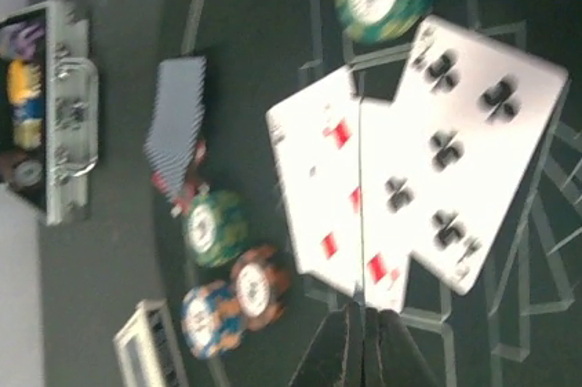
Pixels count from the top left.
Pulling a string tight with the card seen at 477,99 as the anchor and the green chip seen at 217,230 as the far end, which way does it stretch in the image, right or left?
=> left
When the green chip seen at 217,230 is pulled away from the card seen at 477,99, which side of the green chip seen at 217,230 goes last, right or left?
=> right
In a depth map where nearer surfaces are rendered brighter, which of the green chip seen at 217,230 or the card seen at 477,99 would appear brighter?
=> the card
